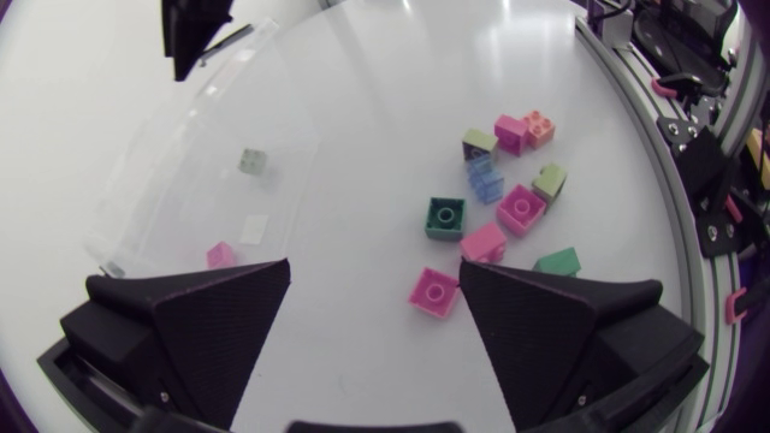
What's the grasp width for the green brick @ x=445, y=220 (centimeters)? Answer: 3.3 centimeters.
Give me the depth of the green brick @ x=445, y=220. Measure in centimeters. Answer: 23.2 centimeters.
